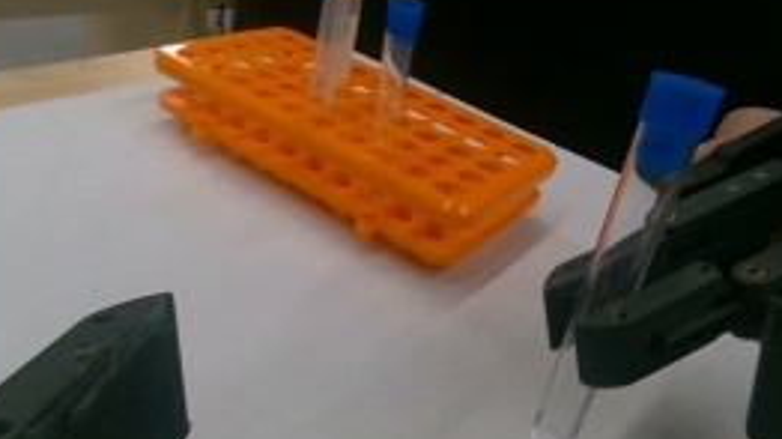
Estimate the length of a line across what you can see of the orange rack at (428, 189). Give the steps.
True span ≈ 24.8 cm
Edge pixels: (160, 50), (516, 220)
Apparent span = sqrt((516 - 160)^2 + (220 - 50)^2) = 395 px
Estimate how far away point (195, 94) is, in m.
0.431
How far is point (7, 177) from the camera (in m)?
0.357
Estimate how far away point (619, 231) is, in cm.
16.3
